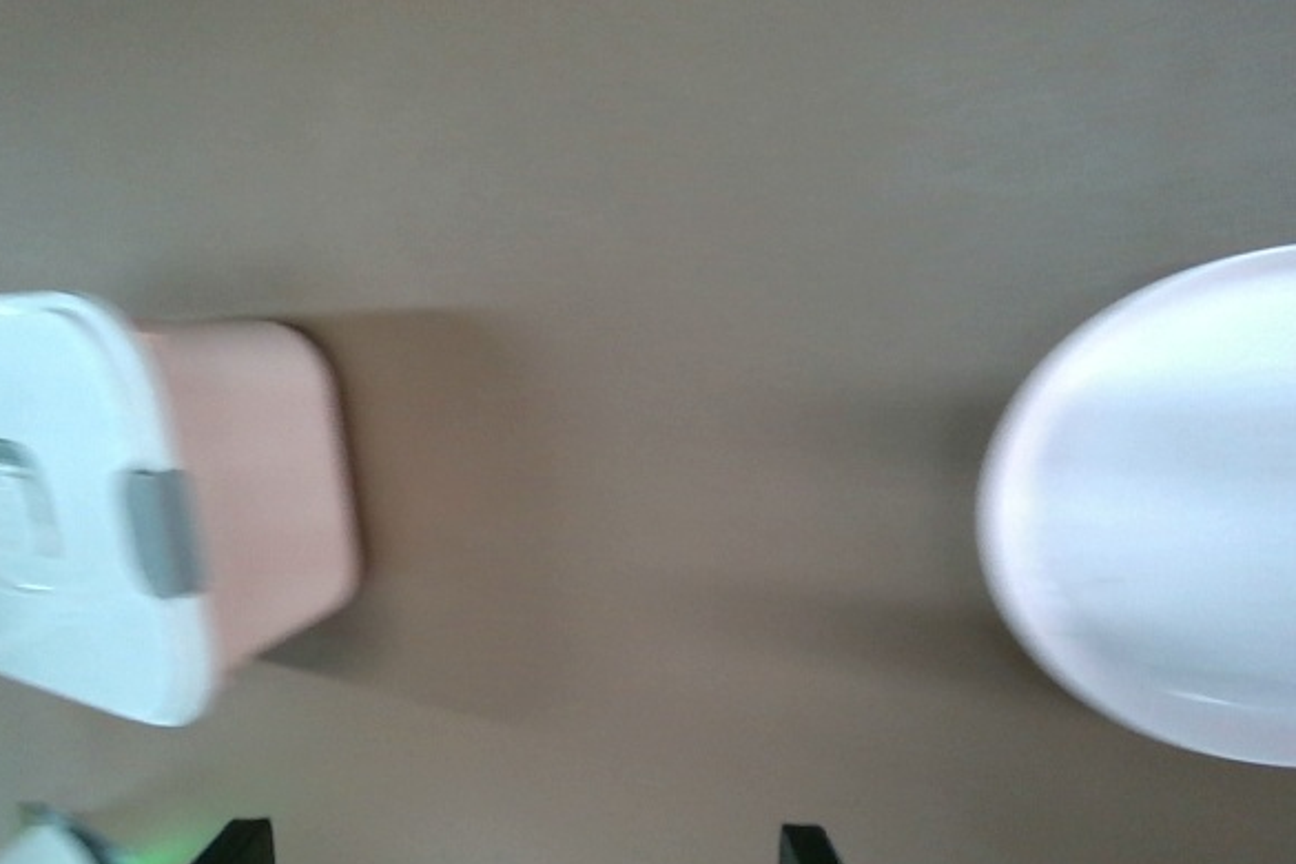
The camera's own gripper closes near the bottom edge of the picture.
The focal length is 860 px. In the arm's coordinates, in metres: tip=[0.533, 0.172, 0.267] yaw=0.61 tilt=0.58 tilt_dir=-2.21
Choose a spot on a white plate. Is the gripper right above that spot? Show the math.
White plate: pixel (1135, 517)
Where the gripper would land: (881, 515)
Offset right in the picture ≈ 0.096 m
Offset up in the picture ≈ 0.016 m
Picture right, in the arm's axes = (cos(yaw), sin(yaw)) = (cos(0.61), sin(0.61)) = (0.820, 0.573)
Picture up, in the arm's axes = (-sin(yaw), cos(yaw)) = (-0.573, 0.820)
Move = offset right × picture right + offset up × picture up = 0.096 × (0.820, 0.573) + 0.016 × (-0.573, 0.820) = (0.070, 0.068) m
New position = tip + move = (0.533, 0.172) + (0.070, 0.068) = (0.603, 0.240) m
Distance to move = √(0.070² + 0.068²) = 0.098 m
Lined up (within 0.02 m)? 0.098 ≥ 0.02, so no
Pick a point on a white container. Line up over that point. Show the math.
White container: pixel (116, 495)
Where the gripper would land: (881, 515)
Offset right in the picture ≈ -0.341 m
Offset up in the picture ≈ 0.001 m
Picture right, in the arm's axes = (cos(yaw), sin(yaw)) = (cos(0.61), sin(0.61)) = (0.820, 0.573)
Picture up, in the arm's axes = (-sin(yaw), cos(yaw)) = (-0.573, 0.820)
Move = offset right × picture right + offset up × picture up = -0.341 × (0.820, 0.573) + 0.001 × (-0.573, 0.820) = (-0.280, -0.195) m
New position = tip + move = (0.533, 0.172) + (-0.280, -0.195) = (0.253, -0.023) m
Distance to move = √((-0.280)² + (-0.195)²) = 0.341 m
Lined up to begin with (within 0.02 m)? 0.341 ≥ 0.02, so no
